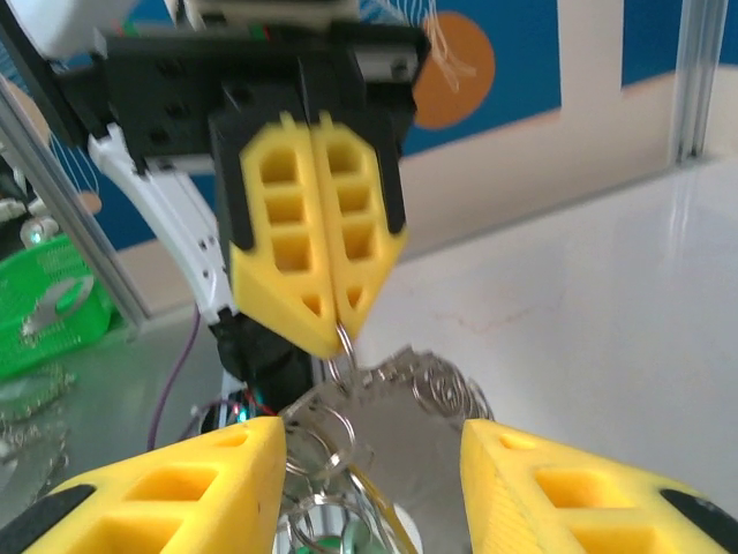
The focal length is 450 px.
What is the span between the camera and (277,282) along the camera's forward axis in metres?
0.116

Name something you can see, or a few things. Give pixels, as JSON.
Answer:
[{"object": "rings", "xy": [438, 387]}]

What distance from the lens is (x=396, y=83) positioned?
0.537 ft

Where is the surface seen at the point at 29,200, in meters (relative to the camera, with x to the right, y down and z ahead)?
(-0.776, -0.176, 1.031)

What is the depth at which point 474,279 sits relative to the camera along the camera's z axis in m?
0.628

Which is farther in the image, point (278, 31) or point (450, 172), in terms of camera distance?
point (450, 172)

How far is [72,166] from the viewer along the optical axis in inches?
25.32

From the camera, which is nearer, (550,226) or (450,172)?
(550,226)

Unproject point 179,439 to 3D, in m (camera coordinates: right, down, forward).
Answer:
(-0.215, 0.186, 0.517)

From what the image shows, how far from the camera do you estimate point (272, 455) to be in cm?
8.3

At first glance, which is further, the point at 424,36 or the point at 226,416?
the point at 226,416

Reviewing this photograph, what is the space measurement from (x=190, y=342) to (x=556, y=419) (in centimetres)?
50.6

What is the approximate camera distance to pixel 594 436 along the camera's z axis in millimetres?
392

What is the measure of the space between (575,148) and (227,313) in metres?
0.671

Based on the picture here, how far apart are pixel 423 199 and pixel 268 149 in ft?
2.233

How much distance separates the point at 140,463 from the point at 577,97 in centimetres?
84.0

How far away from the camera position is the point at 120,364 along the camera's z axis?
679mm

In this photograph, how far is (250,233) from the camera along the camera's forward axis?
11.5 cm
